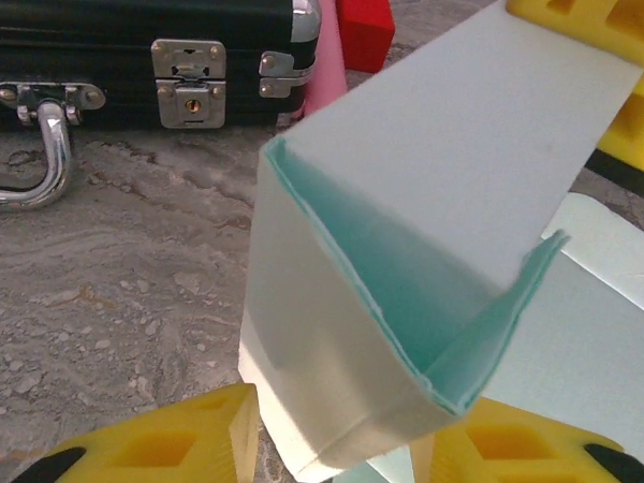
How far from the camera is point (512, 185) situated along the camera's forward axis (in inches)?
2.48

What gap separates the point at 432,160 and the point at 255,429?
2.65 inches

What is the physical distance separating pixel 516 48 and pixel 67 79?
15.1 centimetres

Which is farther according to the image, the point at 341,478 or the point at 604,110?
the point at 341,478

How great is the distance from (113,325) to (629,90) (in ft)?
0.514

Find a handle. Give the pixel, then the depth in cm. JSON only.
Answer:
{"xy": [56, 150], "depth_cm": 15.3}

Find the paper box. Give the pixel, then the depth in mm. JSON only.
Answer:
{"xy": [351, 354], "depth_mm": 65}

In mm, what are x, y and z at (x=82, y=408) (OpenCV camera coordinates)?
(-73, 51, 127)

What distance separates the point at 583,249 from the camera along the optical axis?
0.679 feet

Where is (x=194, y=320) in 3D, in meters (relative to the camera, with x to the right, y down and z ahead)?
(-0.045, 0.028, 0.149)

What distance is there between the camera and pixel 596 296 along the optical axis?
0.194 m

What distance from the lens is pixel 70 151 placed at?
0.156 metres

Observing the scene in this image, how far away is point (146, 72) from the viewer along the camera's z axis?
15.9 centimetres

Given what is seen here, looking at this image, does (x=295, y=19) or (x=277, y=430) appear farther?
(x=295, y=19)

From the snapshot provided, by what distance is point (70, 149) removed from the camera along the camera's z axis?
0.156m

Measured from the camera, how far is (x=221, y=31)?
0.511 feet

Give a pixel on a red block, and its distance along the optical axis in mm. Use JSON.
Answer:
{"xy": [364, 27], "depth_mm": 233}

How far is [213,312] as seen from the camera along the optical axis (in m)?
0.152

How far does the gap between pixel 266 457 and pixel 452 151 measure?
0.359 feet

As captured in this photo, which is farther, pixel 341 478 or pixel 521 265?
pixel 341 478
